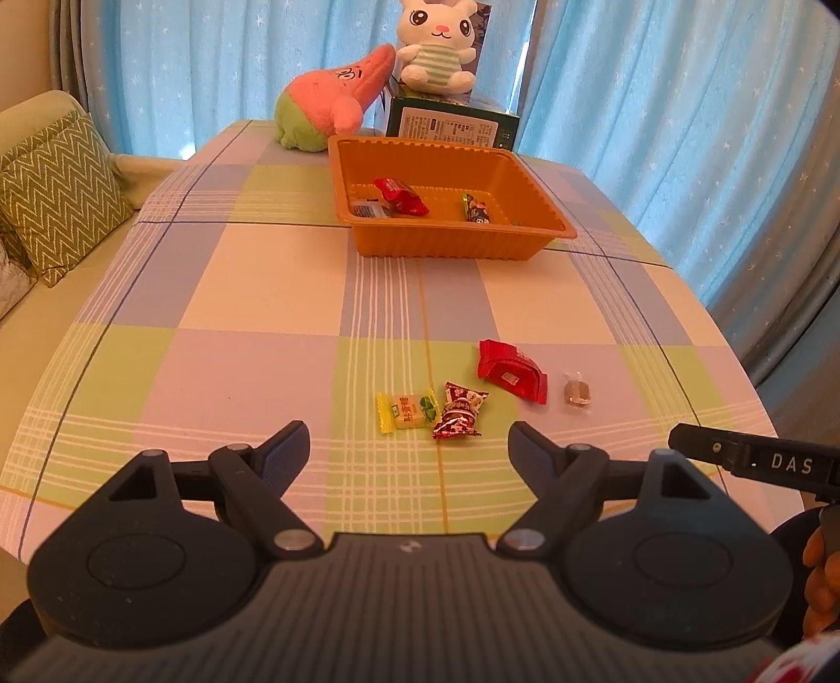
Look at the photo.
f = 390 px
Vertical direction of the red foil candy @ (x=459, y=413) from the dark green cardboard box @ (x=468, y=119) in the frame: down
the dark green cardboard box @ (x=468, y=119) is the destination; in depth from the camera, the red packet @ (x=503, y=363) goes farther
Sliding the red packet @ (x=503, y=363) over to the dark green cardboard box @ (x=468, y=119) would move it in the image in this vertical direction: up.
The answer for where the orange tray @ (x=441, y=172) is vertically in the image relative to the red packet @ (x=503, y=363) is up.
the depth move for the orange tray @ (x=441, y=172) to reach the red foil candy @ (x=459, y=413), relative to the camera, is closer
